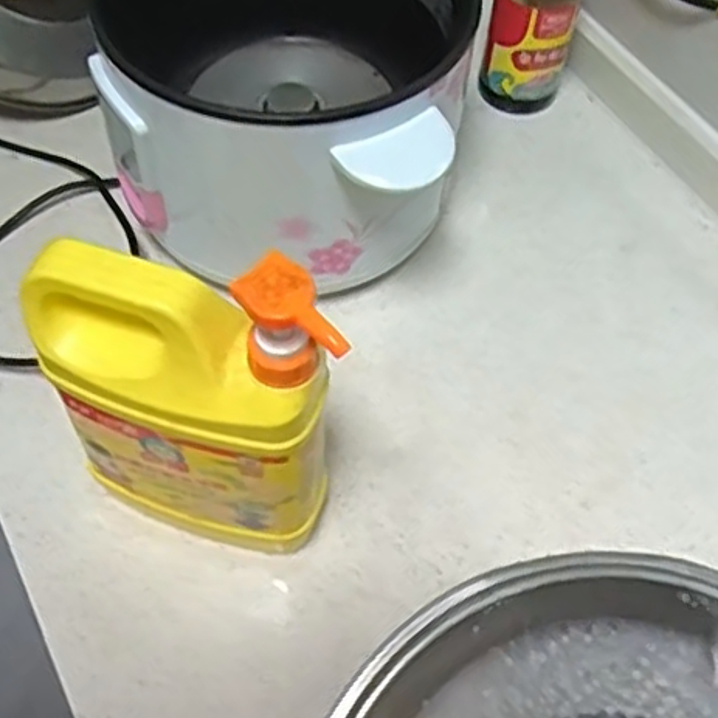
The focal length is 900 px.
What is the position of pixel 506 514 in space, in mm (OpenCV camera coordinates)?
(96, 100, 590)

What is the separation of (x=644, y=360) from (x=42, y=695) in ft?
3.252

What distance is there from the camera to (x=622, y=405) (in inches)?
25.05

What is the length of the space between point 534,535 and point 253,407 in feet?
0.840

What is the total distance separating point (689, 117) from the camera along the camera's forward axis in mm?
732

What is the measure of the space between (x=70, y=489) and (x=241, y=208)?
0.228 m

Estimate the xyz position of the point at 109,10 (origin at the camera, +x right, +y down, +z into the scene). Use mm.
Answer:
(-168, -234, 592)

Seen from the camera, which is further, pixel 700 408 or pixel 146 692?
pixel 700 408

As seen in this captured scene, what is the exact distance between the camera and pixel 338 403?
2.022 ft

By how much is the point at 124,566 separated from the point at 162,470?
108mm

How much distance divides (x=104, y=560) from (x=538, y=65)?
1.691 ft

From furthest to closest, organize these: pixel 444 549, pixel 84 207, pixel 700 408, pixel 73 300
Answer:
pixel 84 207 > pixel 700 408 > pixel 444 549 > pixel 73 300

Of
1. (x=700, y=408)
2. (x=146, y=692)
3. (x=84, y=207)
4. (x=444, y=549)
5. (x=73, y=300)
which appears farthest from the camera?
(x=84, y=207)

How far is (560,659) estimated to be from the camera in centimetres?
48.0

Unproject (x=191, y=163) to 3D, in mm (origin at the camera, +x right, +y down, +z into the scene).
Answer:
(-111, -130, 590)

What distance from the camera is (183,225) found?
63.6cm

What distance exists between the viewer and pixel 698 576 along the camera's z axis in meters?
0.479

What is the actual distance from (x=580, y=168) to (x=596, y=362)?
0.202m

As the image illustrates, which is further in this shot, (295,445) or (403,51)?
(403,51)

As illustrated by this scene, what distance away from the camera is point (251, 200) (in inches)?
25.47

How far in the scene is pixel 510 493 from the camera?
597mm

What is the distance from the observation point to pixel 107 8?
1.938 feet

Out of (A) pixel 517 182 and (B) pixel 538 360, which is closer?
(B) pixel 538 360
